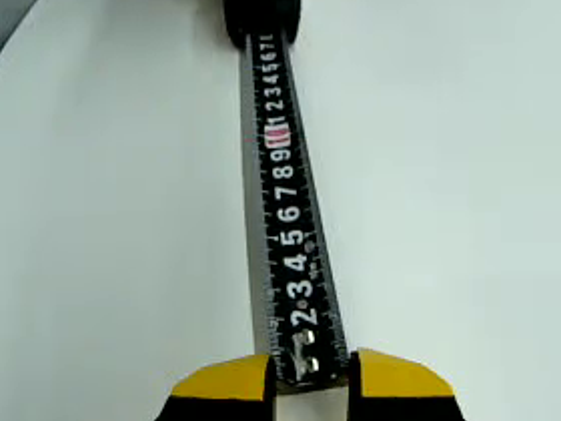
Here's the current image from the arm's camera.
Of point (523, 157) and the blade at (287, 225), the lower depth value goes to the blade at (287, 225).
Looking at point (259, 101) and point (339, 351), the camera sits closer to point (339, 351).
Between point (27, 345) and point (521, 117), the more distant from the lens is point (521, 117).
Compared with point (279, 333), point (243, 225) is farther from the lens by 0.043 m.
